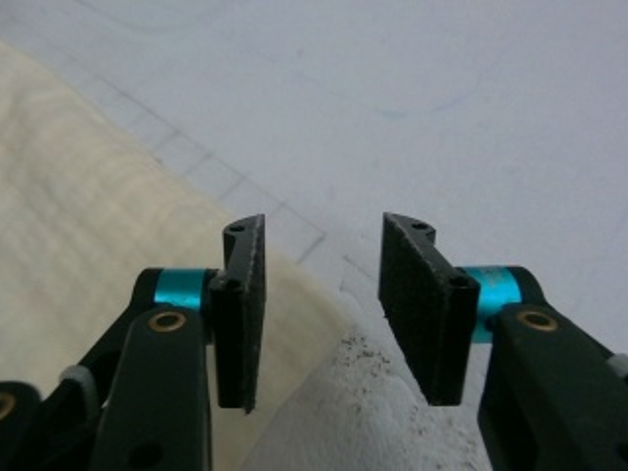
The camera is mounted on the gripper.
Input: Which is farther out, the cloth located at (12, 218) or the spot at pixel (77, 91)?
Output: The spot at pixel (77, 91) sits farther back.
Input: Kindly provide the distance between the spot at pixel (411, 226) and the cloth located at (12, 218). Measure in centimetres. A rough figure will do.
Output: Approximately 14 cm.
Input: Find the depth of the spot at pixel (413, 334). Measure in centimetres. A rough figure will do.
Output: It's about 9 cm away.
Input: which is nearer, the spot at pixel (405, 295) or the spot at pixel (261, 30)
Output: Should be the spot at pixel (405, 295).
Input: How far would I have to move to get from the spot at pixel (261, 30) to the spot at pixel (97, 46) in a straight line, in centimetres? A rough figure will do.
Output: It's about 8 cm.
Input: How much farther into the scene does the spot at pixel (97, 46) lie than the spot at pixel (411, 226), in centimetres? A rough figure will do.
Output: Around 11 cm deeper.
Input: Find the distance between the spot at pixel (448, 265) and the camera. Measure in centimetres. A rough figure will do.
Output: Maybe 8 cm.
